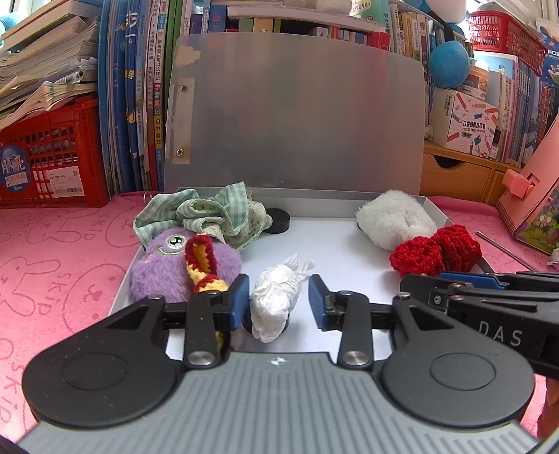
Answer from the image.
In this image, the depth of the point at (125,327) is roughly 7.6 centimeters.
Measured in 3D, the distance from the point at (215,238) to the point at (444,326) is 15.6 centimeters.
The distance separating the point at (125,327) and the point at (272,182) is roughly 24.1 centimeters.
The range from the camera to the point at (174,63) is 24.6 centimeters.
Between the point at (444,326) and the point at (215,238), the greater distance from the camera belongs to the point at (215,238).
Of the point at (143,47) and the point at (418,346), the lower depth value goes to the point at (418,346).
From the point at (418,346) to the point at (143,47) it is 34.4 centimeters.
